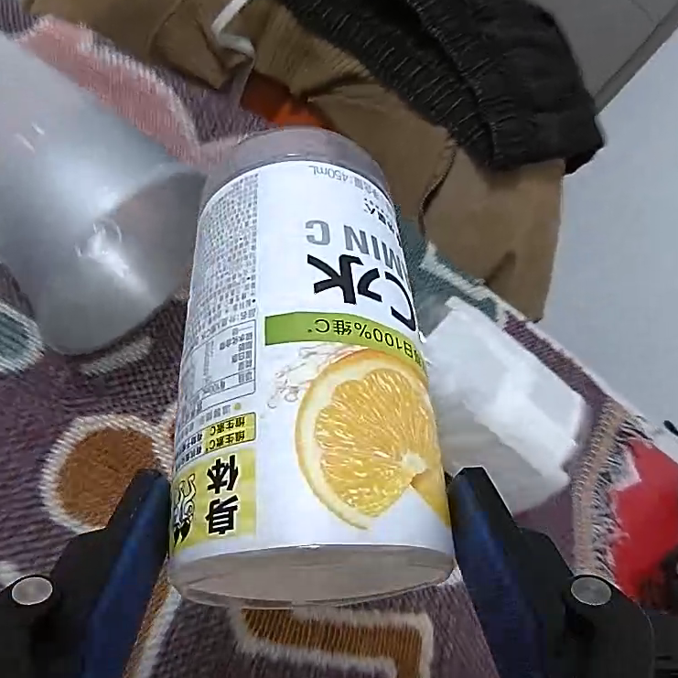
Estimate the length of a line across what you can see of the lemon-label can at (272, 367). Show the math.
Real span ≈ 5.3 cm
Edge pixels: (181, 367), (425, 367)
Span in pixels = 425 − 181 = 244 px
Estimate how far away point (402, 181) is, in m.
0.438
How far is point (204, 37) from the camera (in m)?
0.443
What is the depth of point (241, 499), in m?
0.095
